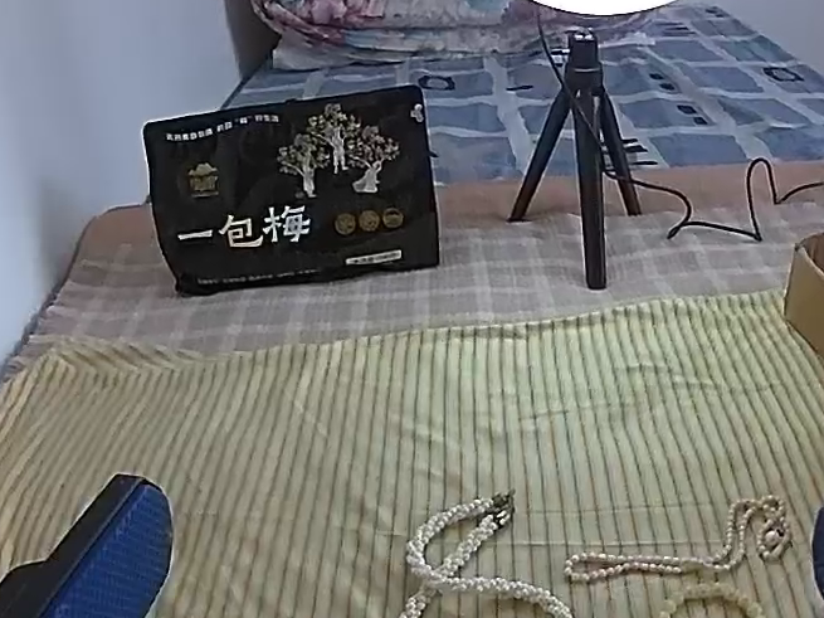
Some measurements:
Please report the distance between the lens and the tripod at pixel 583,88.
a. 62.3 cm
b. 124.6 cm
a
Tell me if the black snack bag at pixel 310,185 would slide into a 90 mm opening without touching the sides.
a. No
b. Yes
a
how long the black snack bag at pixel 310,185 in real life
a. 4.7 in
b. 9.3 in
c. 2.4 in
b
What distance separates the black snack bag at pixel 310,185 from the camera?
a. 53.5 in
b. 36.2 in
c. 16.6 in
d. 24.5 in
d
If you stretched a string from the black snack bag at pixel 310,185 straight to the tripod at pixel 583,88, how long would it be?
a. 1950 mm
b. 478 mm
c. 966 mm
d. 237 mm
d
